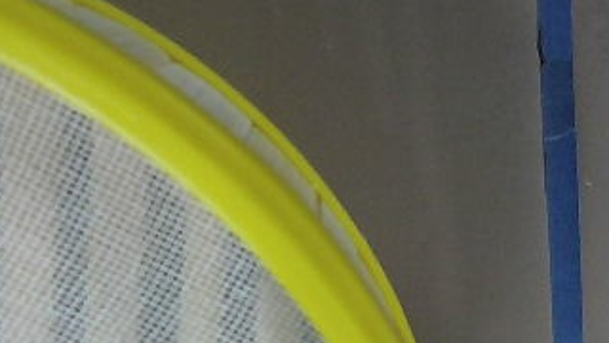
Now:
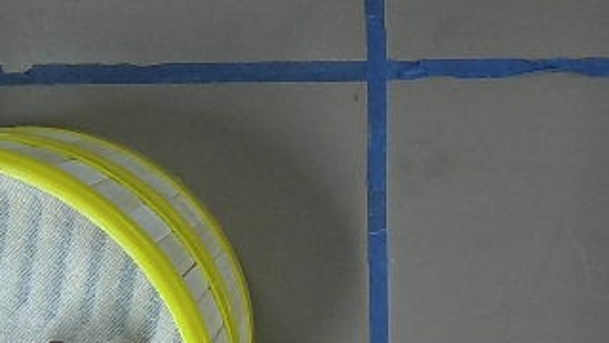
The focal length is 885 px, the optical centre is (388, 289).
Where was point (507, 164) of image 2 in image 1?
out of view
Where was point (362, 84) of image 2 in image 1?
out of view
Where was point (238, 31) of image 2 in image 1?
out of view
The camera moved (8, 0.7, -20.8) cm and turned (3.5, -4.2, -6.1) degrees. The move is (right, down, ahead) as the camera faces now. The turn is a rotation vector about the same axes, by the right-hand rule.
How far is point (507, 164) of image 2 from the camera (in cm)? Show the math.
Match in image 1: out of view, so can't triangulate
Estimated depth ≈ 46.6 cm
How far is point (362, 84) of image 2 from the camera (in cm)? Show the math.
Match in image 1: out of view, so can't triangulate
Estimated depth ≈ 45.4 cm
